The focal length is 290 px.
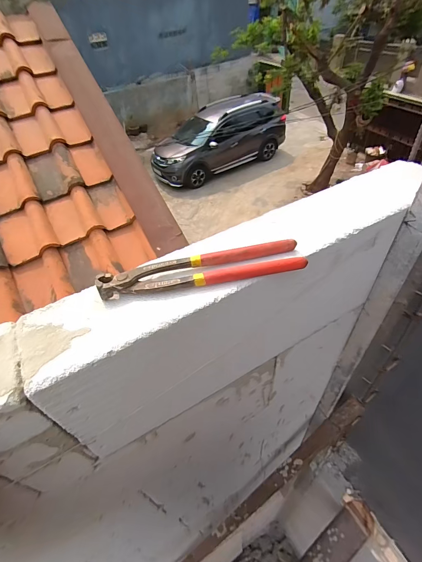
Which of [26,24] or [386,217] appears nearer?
[386,217]

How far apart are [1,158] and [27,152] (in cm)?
10.6

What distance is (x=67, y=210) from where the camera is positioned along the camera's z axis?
3.754 ft

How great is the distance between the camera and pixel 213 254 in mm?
322

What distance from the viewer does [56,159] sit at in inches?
47.44

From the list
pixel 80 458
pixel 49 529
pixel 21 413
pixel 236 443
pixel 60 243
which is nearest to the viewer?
pixel 21 413

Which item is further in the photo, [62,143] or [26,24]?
[26,24]

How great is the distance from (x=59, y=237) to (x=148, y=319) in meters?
0.985

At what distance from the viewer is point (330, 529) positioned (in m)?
1.202

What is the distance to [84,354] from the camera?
0.874 feet

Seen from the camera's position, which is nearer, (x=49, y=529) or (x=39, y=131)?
(x=49, y=529)

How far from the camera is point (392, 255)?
0.434 m

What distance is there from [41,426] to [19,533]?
243mm

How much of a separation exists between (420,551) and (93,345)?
1.535m

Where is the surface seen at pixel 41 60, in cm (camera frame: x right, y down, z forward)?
(-79.7, -103.3, 137.1)

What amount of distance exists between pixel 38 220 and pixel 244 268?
42.61 inches

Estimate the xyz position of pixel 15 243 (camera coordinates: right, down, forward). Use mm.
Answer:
(-709, -135, 1062)

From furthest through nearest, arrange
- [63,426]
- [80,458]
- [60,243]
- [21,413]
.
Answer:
[60,243] → [80,458] → [63,426] → [21,413]

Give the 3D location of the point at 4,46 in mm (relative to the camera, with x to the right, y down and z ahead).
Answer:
(-942, -1071, 1332)

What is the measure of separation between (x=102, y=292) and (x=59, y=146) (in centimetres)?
118.8

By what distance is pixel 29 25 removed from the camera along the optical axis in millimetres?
1388

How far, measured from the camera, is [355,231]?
1.173 feet

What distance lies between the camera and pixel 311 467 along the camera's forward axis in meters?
1.431
